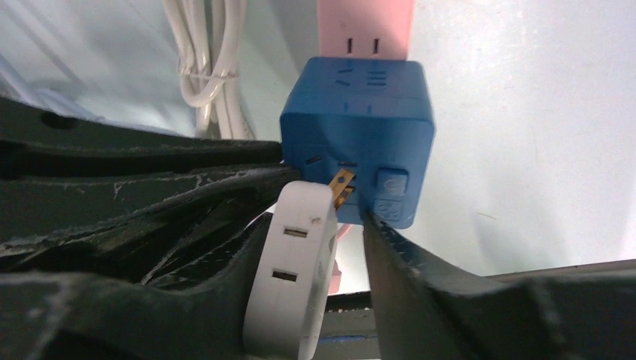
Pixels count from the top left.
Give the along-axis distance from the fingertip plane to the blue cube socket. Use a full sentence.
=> In the gripper's forward direction, the gap from the tips to the blue cube socket measures 1.1 cm.
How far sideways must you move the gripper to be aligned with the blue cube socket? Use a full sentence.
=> Compared with the fingertips, the blue cube socket sits off to the side by 1.5 cm right.
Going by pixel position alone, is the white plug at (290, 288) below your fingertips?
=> Yes.
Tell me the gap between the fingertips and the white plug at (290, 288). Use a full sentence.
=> The Euclidean distance from the gripper fingertips to the white plug at (290, 288) is 5.7 cm.
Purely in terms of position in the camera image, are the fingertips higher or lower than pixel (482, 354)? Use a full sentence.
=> In the camera image, the fingertips appear higher than pixel (482, 354).
